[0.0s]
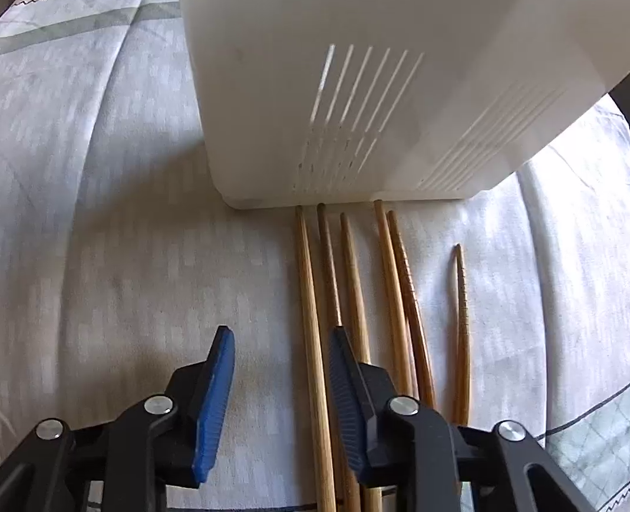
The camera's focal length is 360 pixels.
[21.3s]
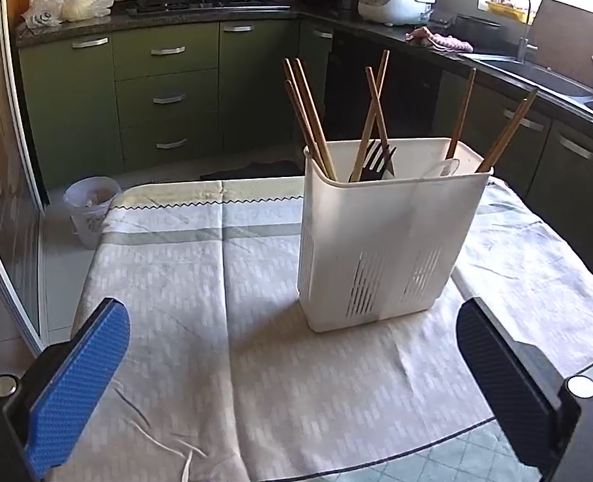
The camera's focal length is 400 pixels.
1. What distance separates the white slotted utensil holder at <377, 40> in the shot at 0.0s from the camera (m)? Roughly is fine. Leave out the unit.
0.07
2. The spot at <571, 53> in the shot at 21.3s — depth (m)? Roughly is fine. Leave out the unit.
1.05
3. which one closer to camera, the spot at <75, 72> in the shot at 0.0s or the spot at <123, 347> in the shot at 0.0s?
spot at <123, 347> in the shot at 0.0s
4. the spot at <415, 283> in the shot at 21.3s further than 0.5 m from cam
no
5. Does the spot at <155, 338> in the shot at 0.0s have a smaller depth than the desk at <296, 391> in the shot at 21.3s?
yes
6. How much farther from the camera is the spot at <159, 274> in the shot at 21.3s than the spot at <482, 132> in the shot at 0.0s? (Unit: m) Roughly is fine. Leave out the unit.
0.28
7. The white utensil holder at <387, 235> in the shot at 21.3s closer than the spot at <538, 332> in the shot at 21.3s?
yes
